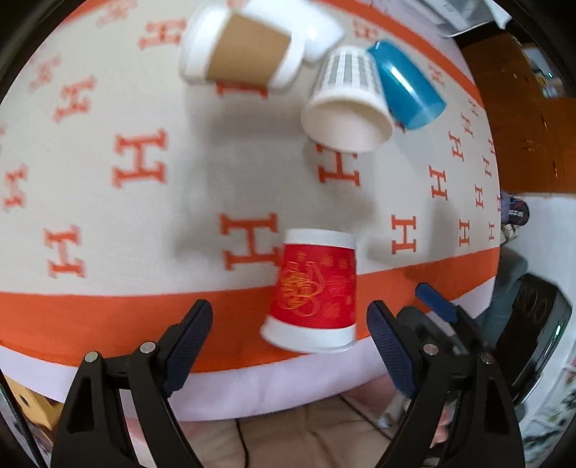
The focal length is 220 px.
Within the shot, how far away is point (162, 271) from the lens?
6.03 inches

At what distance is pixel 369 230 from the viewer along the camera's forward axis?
21.3 centimetres

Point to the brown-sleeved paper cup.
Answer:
(245, 54)

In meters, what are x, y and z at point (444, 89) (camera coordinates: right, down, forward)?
(0.296, -0.291, 0.259)

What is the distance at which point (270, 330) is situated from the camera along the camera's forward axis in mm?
141

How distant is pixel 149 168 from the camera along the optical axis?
141 mm

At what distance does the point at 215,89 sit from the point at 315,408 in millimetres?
373

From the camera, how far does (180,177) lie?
0.151m

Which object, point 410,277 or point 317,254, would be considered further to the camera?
point 410,277

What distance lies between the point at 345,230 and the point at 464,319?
0.158 metres

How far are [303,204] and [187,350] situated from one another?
0.473ft

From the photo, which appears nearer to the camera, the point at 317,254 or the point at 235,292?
the point at 317,254

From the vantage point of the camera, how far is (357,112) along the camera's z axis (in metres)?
0.138

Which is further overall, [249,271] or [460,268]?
[460,268]

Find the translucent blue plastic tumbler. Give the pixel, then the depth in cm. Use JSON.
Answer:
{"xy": [405, 85], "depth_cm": 16.2}

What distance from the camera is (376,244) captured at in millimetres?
218

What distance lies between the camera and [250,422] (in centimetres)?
20.3

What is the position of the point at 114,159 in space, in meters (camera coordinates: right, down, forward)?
(-0.139, -0.069, 0.129)

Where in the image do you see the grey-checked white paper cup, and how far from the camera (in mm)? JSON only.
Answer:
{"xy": [347, 104], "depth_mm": 130}

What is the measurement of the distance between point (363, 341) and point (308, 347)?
0.133 metres
